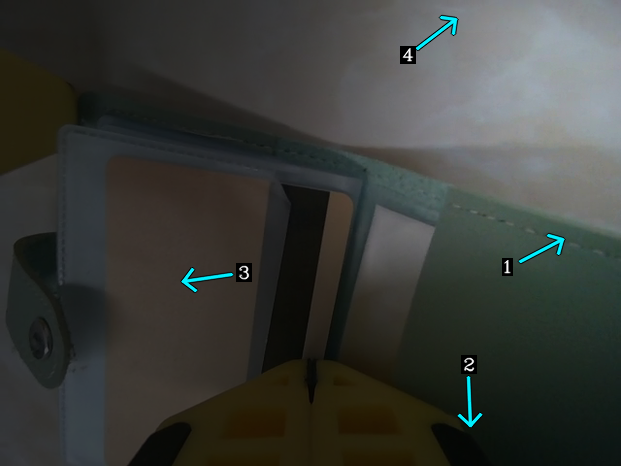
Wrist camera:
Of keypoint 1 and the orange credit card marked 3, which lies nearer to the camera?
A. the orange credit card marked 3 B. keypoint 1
B
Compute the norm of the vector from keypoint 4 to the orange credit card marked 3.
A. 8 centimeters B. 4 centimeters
A
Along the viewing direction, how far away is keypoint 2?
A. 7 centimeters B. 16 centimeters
A
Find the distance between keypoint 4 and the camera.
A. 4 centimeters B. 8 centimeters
B
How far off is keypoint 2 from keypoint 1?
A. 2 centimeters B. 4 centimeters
B
